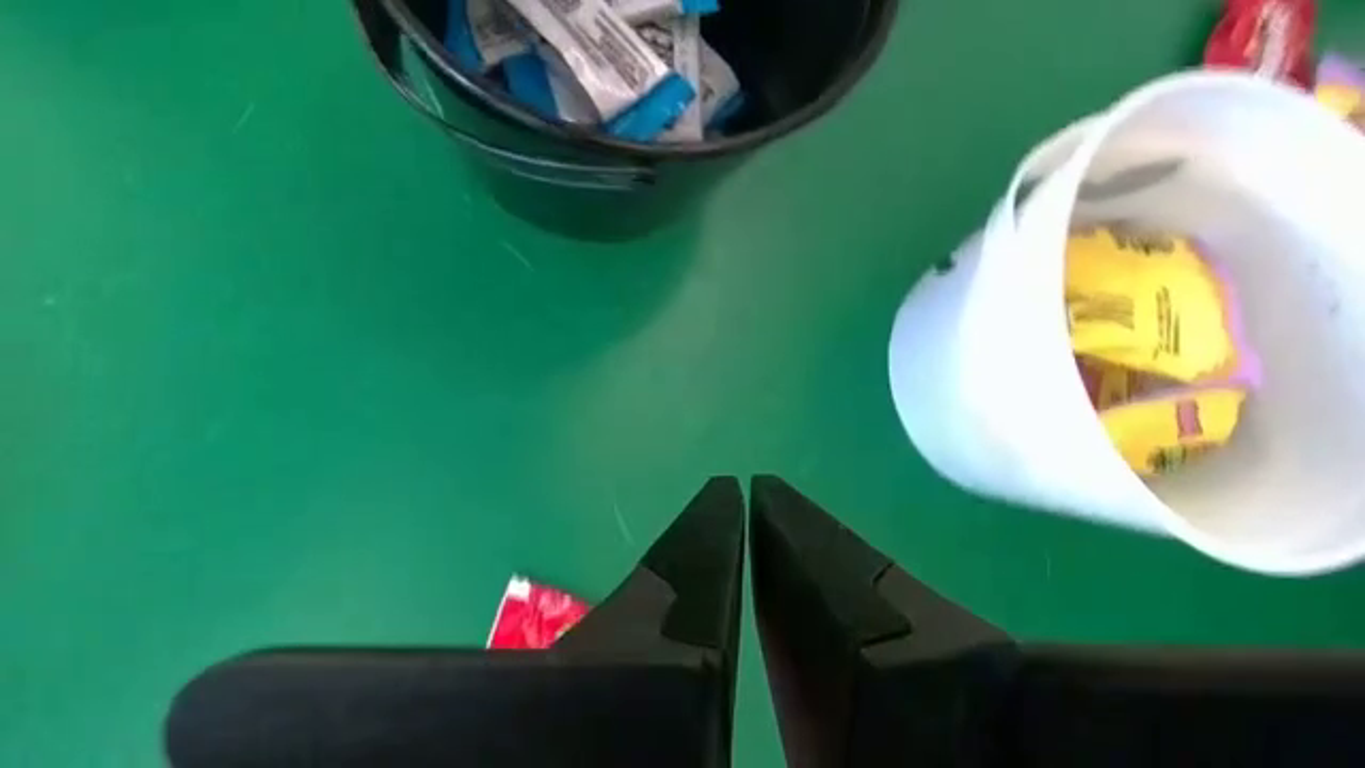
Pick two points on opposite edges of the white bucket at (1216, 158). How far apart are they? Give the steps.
Physical span ≈ 12.1 cm
Edge pixels: (1127, 97), (1127, 525)
Apparent span = 525 − 97 = 428 px
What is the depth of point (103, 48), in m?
0.241
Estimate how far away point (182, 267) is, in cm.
23.8
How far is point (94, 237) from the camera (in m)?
0.233
